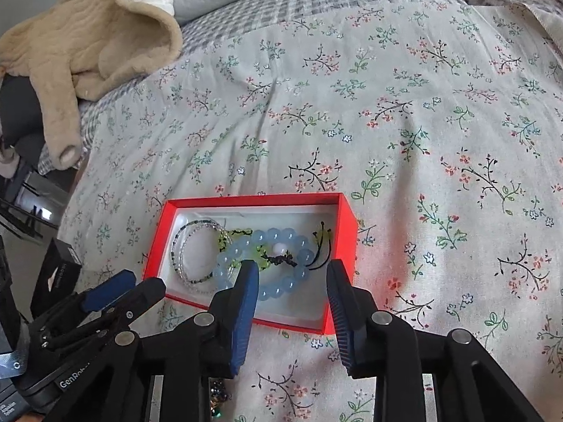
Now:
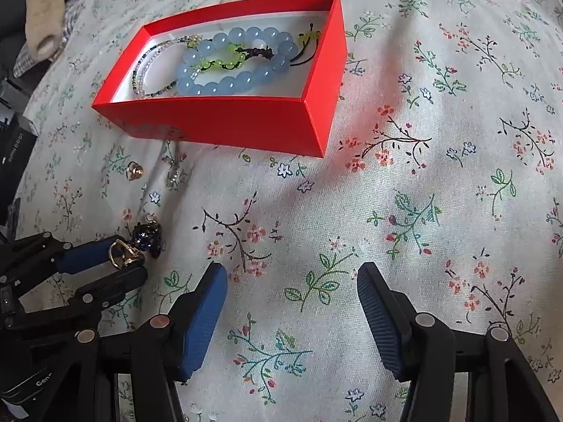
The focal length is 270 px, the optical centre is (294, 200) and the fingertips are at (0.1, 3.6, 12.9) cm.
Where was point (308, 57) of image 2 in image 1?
[324, 260]
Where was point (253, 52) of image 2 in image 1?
[276, 259]
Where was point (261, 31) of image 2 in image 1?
[279, 232]
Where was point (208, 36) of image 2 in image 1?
[232, 223]
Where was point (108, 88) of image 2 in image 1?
[152, 263]
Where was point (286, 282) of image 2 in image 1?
[325, 421]
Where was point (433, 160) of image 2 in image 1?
[435, 320]
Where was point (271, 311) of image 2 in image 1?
out of view
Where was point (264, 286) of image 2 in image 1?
out of view
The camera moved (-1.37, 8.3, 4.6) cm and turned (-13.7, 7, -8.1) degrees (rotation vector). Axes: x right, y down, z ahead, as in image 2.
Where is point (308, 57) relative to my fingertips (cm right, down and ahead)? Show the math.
In image 1: (324, 260)
Lens distortion: too large to triangulate
Estimated depth ≈ 13.9 cm
Right of the camera ≈ 0.8 cm
Down from the camera ≈ -8.2 cm
Offset = (right, down, depth) − fingertips = (0.8, -8.2, 13.9) − (0.1, 3.6, 12.9) = (0.7, -11.8, 1.0) cm
Is that point where the fingertips would close? no
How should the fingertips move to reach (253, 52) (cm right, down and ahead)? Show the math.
In image 1: (276, 259)
Lens distortion: too large to triangulate
Estimated depth ≈ 14.6 cm
Right of the camera ≈ -2.5 cm
Down from the camera ≈ -9.1 cm
Offset = (right, down, depth) − fingertips = (-2.5, -9.1, 14.6) − (0.1, 3.6, 12.9) = (-2.6, -12.7, 1.7) cm
Is that point where the fingertips would close? no
